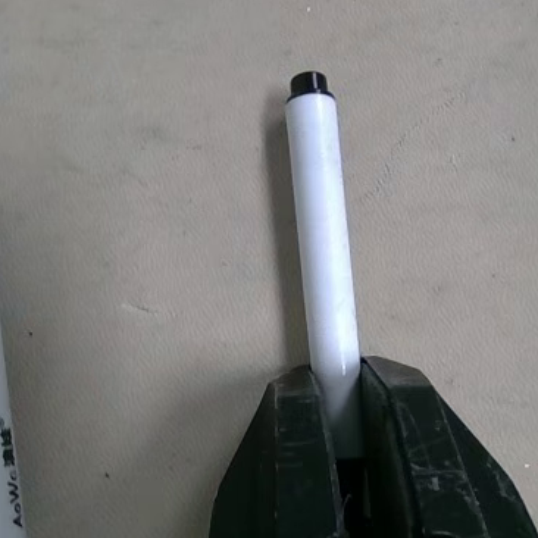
the thin white marker measured length: 68 mm
depth of the thin white marker: 98 mm
